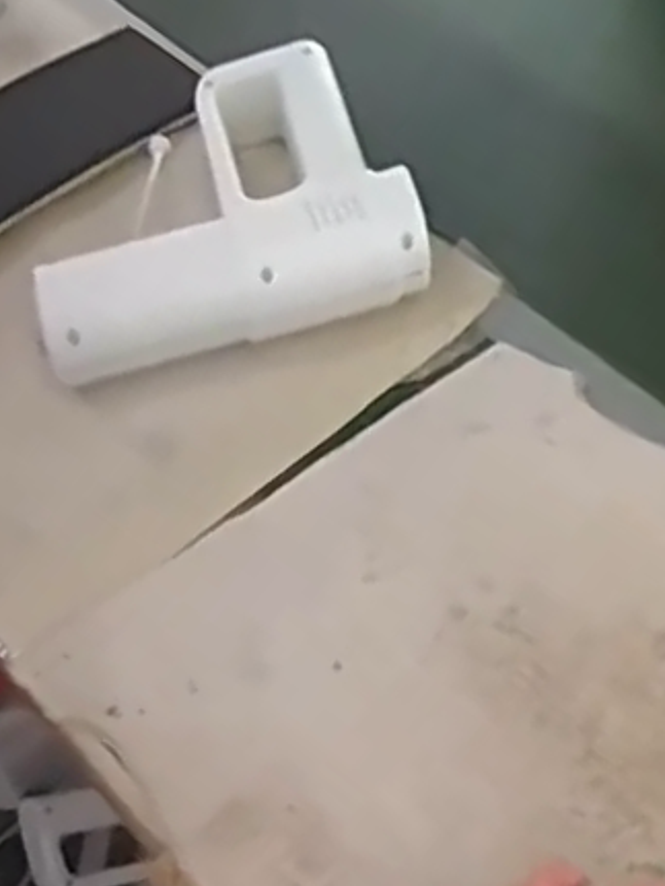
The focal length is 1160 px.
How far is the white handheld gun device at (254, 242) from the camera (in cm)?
66.2
